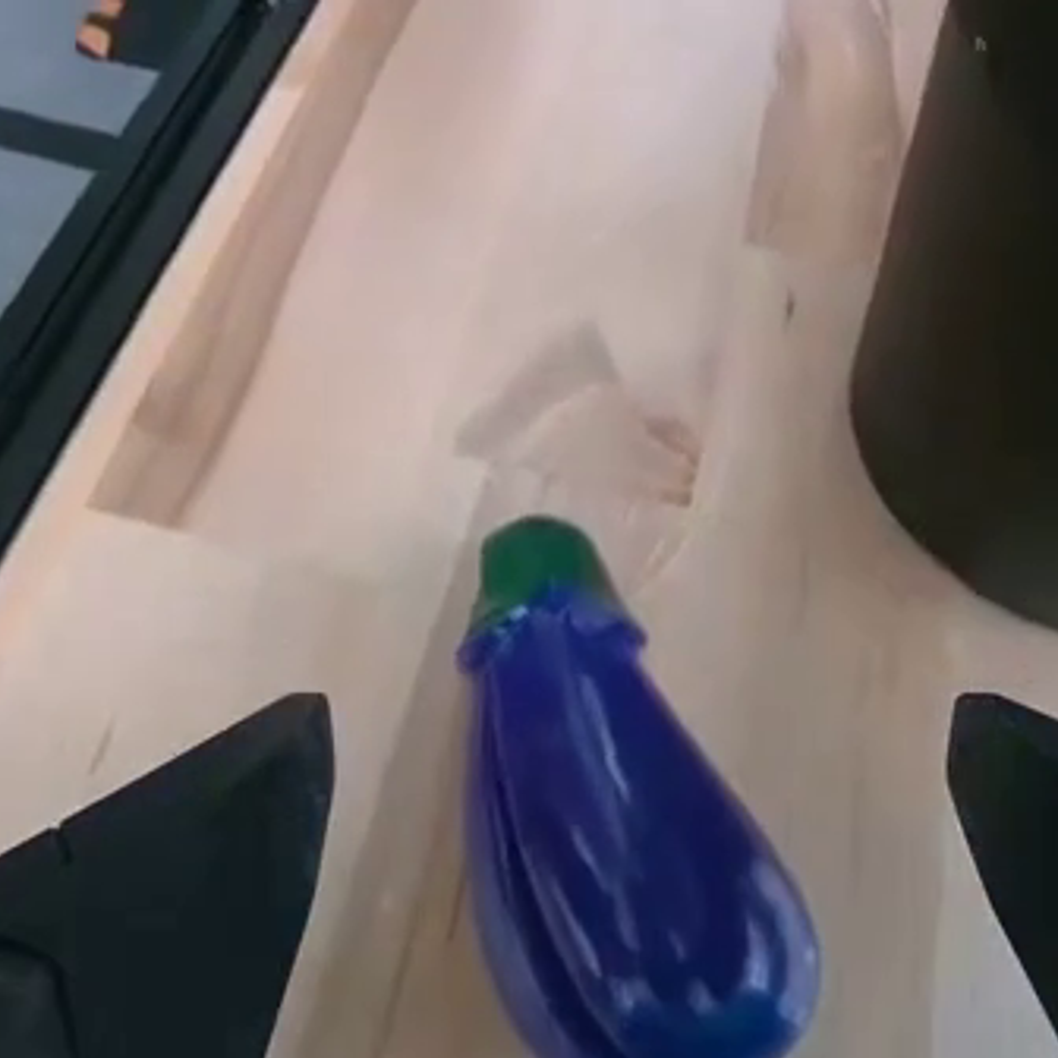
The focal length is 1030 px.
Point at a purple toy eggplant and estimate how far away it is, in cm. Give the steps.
Location: (618, 858)
Endpoints: (473, 895), (705, 756)
Size in pixels = sqrt((705 - 473)^2 + (895 - 756)^2) = 270 px
Physical size ≈ 3.1 cm
Depth = focal length * physical size / size in pixels = 1030 * 3.1 / 270 = 11.8 cm
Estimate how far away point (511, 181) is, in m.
0.197
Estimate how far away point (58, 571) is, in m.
0.149
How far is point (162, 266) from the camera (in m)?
0.178
